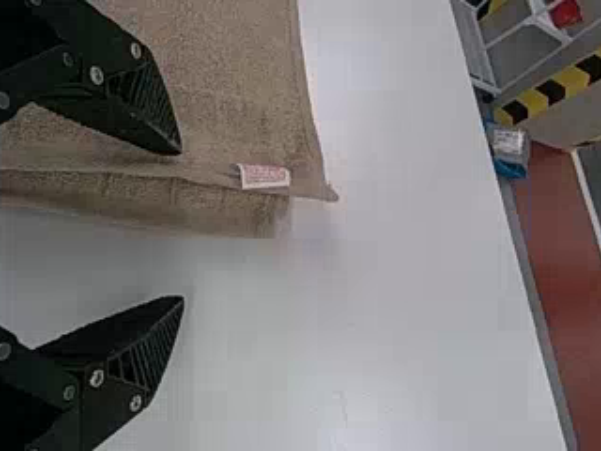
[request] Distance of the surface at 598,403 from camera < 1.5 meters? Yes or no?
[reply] no
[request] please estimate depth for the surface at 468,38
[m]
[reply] 2.06 meters
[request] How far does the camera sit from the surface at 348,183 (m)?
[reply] 0.29 meters
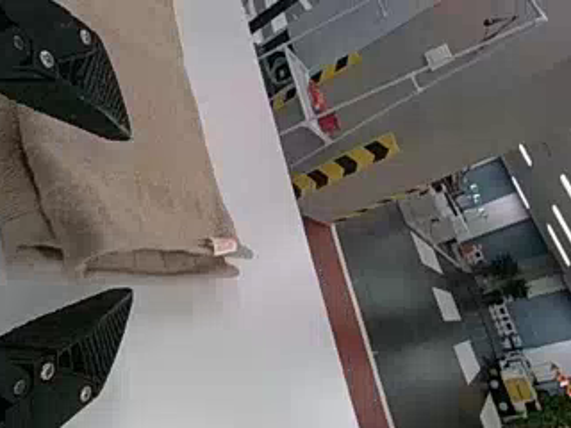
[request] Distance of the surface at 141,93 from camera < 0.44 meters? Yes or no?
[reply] yes
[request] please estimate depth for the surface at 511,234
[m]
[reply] 13.51 meters
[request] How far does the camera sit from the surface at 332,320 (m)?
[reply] 2.68 meters
